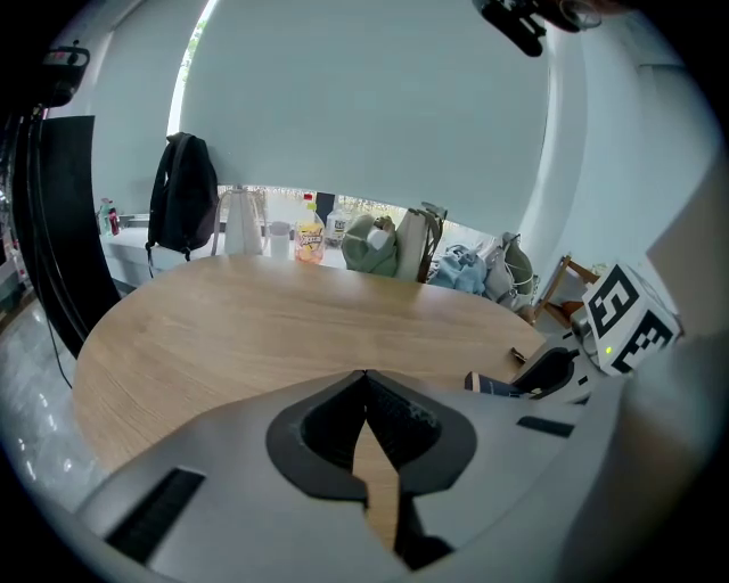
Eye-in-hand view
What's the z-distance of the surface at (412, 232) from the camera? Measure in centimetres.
46.0 cm
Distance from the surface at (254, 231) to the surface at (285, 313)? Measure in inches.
13.8 in
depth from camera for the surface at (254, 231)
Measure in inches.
18.1 in
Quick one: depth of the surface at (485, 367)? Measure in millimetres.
236 mm
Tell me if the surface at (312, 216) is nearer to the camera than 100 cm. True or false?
True
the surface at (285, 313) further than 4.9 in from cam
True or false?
True
